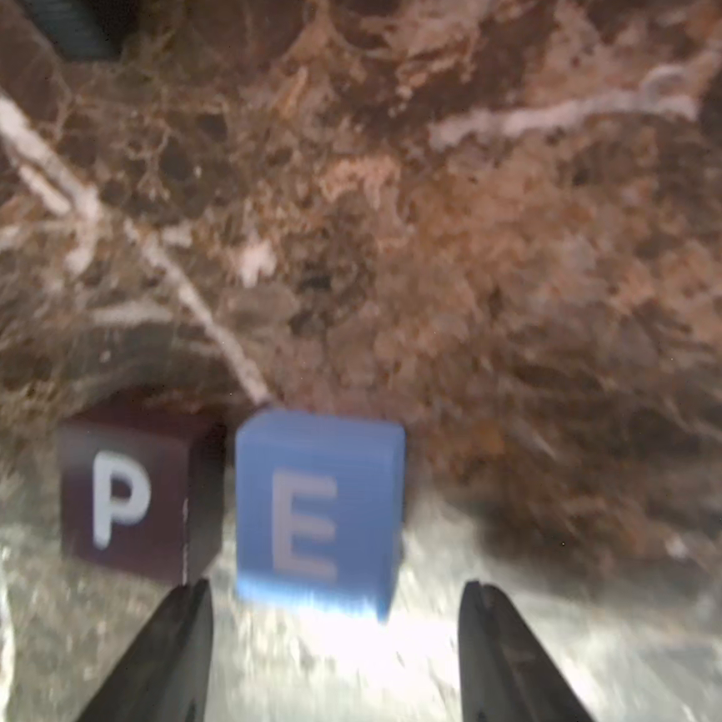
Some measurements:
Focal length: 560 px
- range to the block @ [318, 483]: 101 mm.
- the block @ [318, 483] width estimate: 31 mm.
